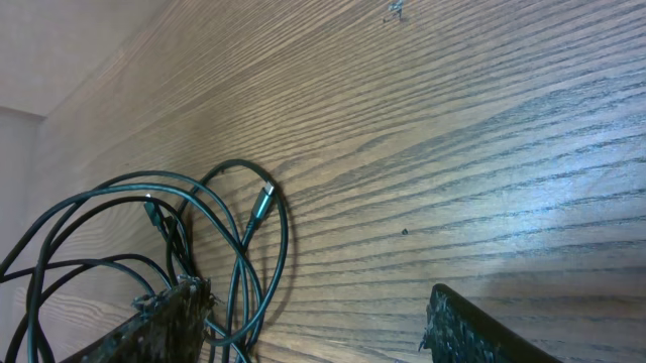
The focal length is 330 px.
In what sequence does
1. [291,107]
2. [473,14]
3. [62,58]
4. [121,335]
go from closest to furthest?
1. [121,335]
2. [473,14]
3. [291,107]
4. [62,58]

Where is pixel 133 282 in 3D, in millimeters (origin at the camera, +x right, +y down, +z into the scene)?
(-211, 116, 368)

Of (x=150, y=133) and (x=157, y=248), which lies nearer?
(x=157, y=248)

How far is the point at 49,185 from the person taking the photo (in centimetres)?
66.6

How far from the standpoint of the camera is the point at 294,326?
217mm

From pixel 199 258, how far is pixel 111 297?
196 millimetres

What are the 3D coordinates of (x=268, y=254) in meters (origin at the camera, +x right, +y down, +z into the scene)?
(-0.038, 0.055, 0.240)

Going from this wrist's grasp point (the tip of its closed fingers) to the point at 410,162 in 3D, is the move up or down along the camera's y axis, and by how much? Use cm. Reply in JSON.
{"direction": "up", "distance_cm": 4.4}

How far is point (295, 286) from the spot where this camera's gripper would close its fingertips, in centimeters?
13.2

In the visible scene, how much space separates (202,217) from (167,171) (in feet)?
0.241

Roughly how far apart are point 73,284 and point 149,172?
287mm

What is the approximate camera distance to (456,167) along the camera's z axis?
166mm

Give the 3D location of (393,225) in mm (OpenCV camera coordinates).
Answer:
(41, 25, 183)

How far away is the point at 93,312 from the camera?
42.9 centimetres

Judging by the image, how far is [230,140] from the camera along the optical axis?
289 millimetres

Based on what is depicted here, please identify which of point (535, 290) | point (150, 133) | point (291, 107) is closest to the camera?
point (535, 290)

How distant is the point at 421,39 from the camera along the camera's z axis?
18.7 cm

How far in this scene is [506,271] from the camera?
146 millimetres

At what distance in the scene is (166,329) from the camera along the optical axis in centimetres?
6.9

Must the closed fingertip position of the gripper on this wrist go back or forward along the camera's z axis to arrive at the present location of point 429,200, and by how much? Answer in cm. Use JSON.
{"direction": "forward", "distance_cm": 7.7}

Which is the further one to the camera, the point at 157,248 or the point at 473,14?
the point at 157,248

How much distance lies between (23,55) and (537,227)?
74.5 centimetres

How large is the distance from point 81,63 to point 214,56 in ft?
1.279

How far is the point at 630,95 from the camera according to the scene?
5.04 inches

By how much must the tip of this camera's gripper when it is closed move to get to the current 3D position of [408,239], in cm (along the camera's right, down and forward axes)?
(4.8, -0.3, 8.2)

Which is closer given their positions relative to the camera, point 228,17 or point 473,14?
point 473,14

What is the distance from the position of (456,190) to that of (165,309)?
0.140 metres
